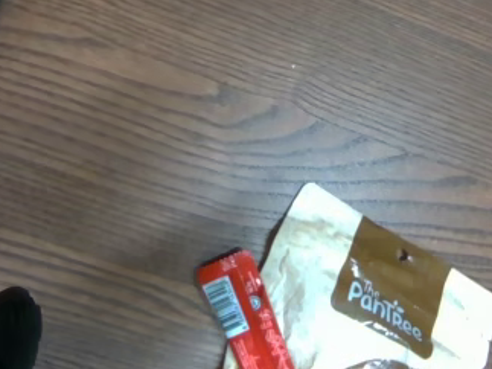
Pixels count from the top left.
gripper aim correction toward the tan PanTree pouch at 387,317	Right by 0.055 m and down by 0.147 m
